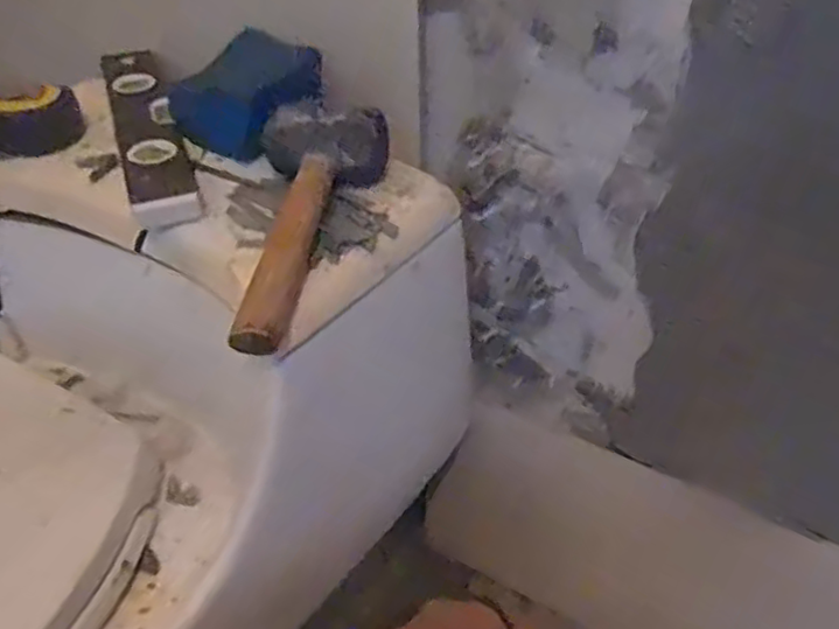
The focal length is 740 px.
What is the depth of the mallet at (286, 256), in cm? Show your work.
Opposite edges: (317, 102), (274, 353)
Actual size ≈ 18.5 cm
Apparent size = √((317 - 274)² + (353 - 102)²) = 255 px
Depth = focal length · actual size / apparent size = 740 · 18.5 / 255 = 53.7 cm
